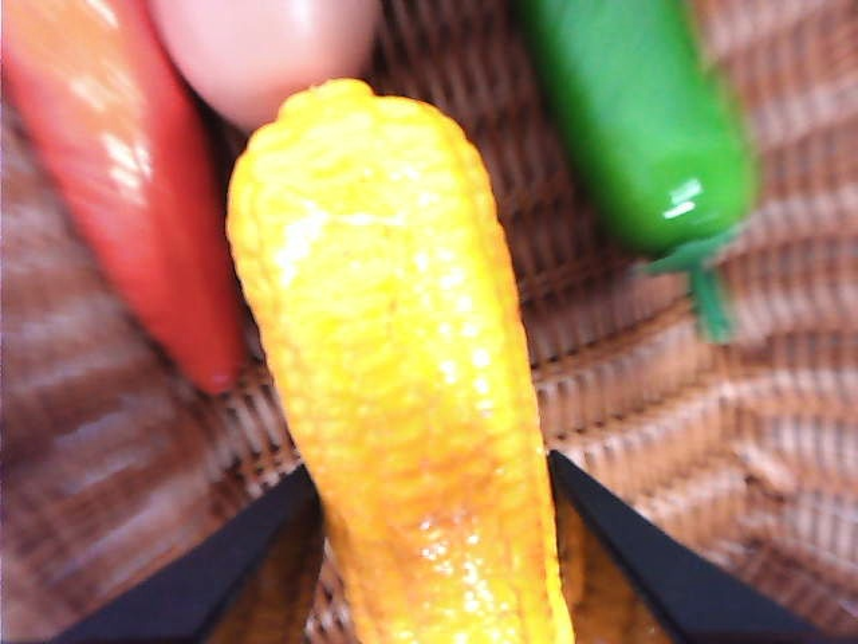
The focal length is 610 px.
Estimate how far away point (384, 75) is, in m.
0.150
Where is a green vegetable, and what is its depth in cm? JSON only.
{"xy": [642, 121], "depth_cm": 12.2}
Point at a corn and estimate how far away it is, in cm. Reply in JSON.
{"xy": [401, 391], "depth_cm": 8.9}
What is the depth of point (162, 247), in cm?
13.0
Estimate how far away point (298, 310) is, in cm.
8.9
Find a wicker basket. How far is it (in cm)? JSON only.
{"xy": [752, 442], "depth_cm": 16.2}
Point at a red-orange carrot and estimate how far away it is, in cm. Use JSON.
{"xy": [121, 201], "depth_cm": 12.6}
